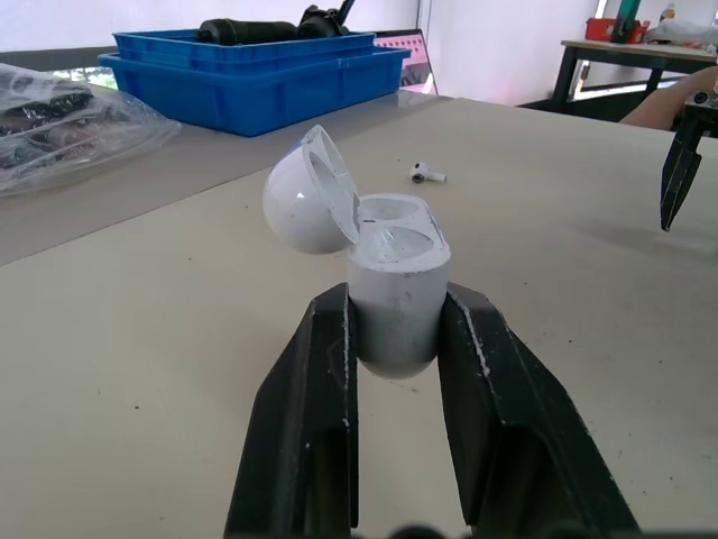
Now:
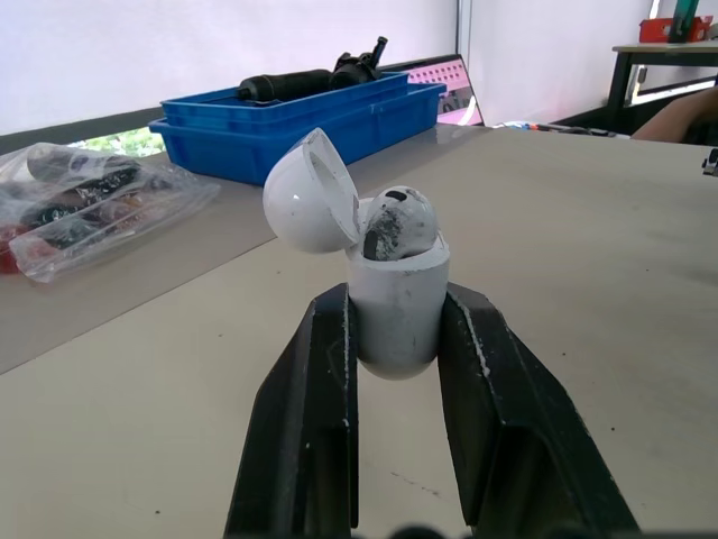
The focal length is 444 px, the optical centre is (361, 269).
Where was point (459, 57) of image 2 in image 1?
[419, 32]
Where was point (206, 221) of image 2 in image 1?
[167, 157]
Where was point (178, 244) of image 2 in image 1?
[138, 175]
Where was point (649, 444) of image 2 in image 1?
[597, 348]
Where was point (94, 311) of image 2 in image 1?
[49, 230]
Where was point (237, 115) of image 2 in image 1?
[200, 52]
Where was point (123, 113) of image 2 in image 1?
[65, 48]
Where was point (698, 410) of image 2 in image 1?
[637, 324]
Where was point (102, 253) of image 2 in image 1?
[53, 177]
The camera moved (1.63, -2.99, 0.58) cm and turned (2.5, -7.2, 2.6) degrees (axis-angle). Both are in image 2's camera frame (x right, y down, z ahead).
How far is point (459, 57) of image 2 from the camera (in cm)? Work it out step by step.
In image 1: (419, 32)
Lens distortion: small
Without the rotation = (419, 32) rotated by (-2.5, 7.2, -2.6) degrees = (464, 48)
Shift in y = 48 - 57 = -9 px, too small to triangulate
Estimated depth: about 121.8 cm
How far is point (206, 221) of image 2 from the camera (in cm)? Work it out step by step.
In image 1: (167, 157)
Lens distortion: small
Without the rotation = (167, 157) rotated by (-2.5, 7.2, -2.6) degrees = (228, 189)
Shift in y = 189 - 221 = -32 px
Pixels from centre = 189 - 269 = -80 px
Depth = (focal length * move down - pixels from centre * move ahead) / shift = (444 * (-2.99) - (-80) * 0.58) / (-32) = (-1327.56 - (-46.4)) / (-32) = -1281.16 / (-32) = 40.0 cm
